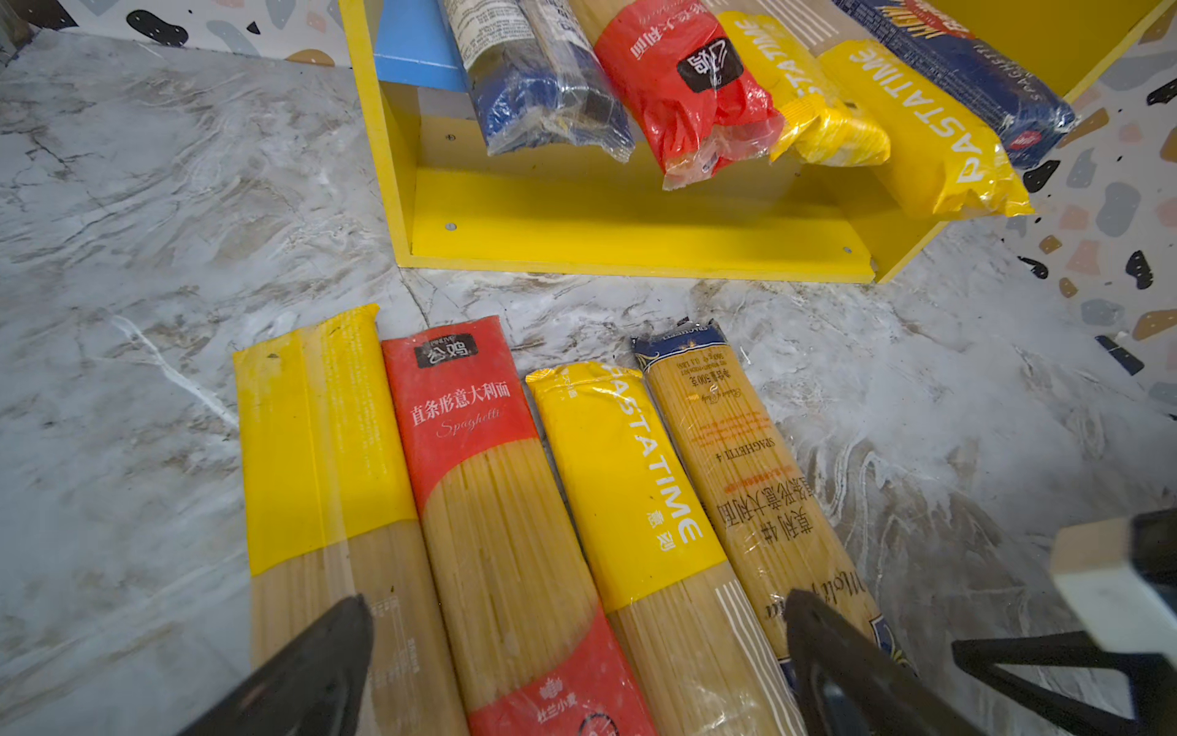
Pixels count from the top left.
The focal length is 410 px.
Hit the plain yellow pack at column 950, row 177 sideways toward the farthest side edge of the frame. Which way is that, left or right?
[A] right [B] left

B

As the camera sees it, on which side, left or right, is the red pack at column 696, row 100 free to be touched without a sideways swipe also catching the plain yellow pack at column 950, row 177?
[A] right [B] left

B

